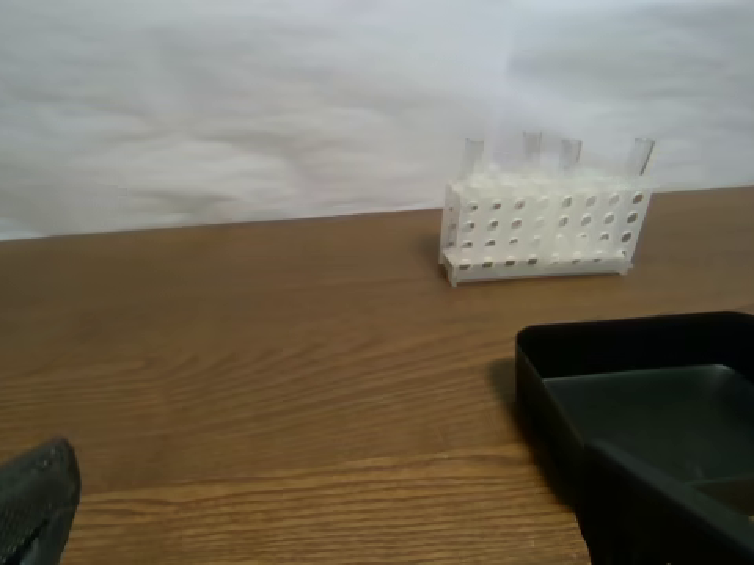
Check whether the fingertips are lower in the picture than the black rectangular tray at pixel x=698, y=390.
Yes.
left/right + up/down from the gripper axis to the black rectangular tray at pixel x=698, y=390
248 millimetres to the right, 149 millimetres down.
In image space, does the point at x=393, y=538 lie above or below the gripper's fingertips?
Below.
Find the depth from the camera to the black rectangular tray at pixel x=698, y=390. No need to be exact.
352 millimetres.
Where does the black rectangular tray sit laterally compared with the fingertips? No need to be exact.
248 millimetres to the right.
